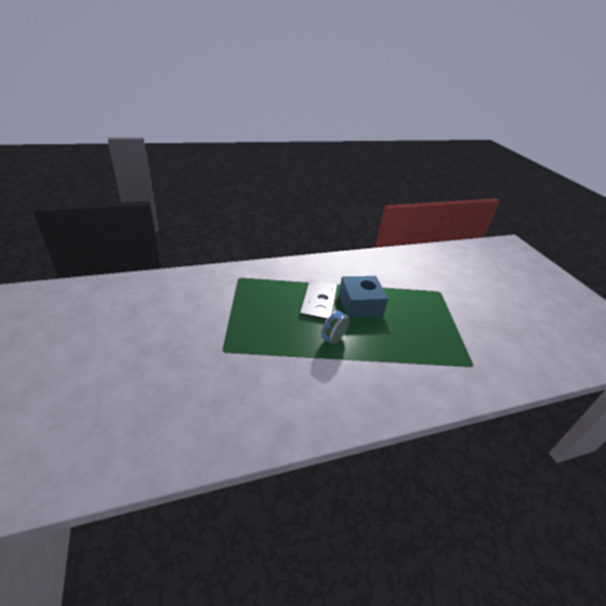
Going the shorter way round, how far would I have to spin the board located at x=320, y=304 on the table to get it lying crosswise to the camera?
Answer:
Roughly 80°
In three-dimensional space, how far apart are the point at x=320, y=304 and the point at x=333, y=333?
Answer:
Roughly 168 millimeters
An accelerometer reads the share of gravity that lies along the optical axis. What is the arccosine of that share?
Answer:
Roughly 51°
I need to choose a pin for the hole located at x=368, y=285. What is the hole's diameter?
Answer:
Roughly 48 millimeters
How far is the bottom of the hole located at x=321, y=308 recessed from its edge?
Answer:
Roughly 5 millimeters
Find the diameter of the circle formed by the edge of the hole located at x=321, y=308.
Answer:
Roughly 36 millimeters
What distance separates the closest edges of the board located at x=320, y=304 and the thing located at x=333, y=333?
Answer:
Roughly 36 millimeters
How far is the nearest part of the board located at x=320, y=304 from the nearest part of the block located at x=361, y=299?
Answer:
Roughly 11 millimeters
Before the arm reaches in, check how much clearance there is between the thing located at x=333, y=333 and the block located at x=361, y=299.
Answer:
Roughly 58 millimeters
